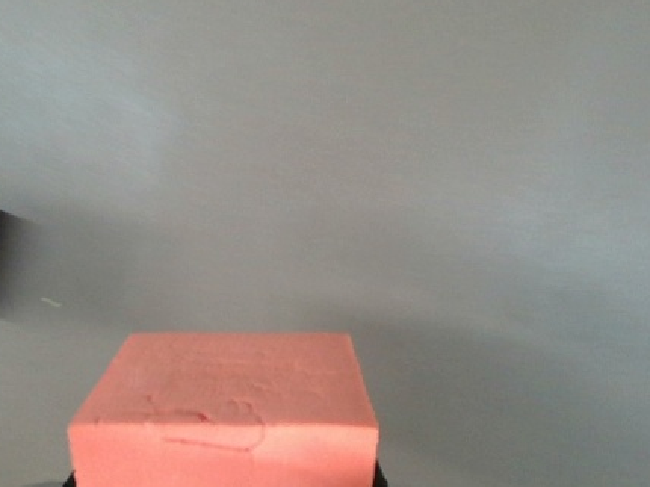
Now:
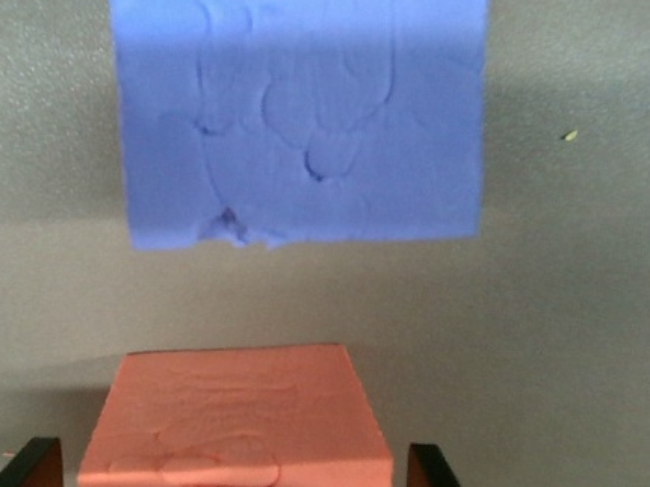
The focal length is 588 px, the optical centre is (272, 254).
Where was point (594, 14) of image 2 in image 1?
[62, 247]
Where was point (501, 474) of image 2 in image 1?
out of view
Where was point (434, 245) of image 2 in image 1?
out of view
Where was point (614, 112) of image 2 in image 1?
[65, 292]
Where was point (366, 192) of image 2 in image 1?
out of view
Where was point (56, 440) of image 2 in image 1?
on the gripper
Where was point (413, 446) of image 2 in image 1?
on the gripper
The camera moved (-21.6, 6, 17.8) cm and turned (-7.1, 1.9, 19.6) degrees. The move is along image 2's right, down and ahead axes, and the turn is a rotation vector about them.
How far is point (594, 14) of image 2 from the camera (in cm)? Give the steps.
Match in image 1: (62, 247)
Lens distortion: small
With the camera's turn undone = (62, 247) rotated by (7.1, -1.9, -19.6) degrees = (37, 250)
Shift in x = 37 - 594 = -557 px
Pixels from centre = 37 - 272 = -235 px
Depth = (focal length × move right - pixels from centre × move ahead) / shift = (588 × (-21.6) - (-235) × 17.8) / (-557) = (-12700.8 - (-4183)) / (-557) = -8517.8 / (-557) = 15.3 cm
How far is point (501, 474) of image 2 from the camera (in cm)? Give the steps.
Match in image 1: out of view, so can't triangulate
Depth by eye ≈ 18.4 cm
